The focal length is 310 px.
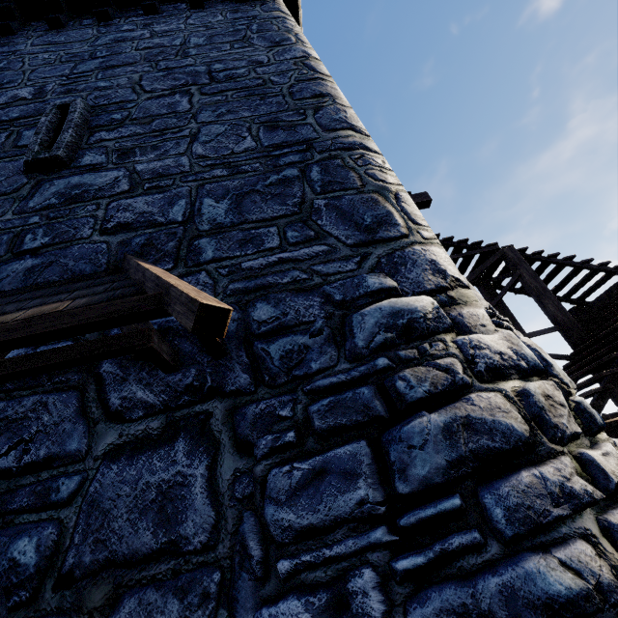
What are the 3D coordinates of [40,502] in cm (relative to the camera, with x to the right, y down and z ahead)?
(-156, 112, 179)

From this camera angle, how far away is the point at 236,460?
1.86 metres

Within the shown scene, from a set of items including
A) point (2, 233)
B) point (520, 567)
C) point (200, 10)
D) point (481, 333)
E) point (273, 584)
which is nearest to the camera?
point (520, 567)

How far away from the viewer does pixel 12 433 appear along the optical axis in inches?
79.6

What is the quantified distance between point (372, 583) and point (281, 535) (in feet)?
1.51

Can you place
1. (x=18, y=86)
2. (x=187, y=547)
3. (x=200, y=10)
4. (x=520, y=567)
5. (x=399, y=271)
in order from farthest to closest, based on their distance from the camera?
(x=200, y=10)
(x=18, y=86)
(x=399, y=271)
(x=187, y=547)
(x=520, y=567)

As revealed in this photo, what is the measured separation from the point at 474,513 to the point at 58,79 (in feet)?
25.7

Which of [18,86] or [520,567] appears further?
[18,86]

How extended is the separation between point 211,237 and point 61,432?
187cm

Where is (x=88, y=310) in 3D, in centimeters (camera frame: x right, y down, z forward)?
(-117, 1, 164)

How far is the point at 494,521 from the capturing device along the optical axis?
57.3 inches

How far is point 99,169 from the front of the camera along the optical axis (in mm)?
3631

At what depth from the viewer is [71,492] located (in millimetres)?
1813

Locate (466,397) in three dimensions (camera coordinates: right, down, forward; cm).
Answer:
(92, 52, 181)

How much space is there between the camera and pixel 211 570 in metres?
1.59

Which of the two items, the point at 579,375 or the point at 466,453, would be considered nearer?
the point at 466,453

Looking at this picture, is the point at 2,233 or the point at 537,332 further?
the point at 537,332

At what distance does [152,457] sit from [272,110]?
14.0 feet

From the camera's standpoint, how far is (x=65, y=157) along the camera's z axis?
12.1ft

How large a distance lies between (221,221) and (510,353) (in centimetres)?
267

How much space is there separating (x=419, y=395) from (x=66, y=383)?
240cm

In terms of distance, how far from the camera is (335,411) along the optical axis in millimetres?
1857

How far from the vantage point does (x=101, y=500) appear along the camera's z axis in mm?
1784
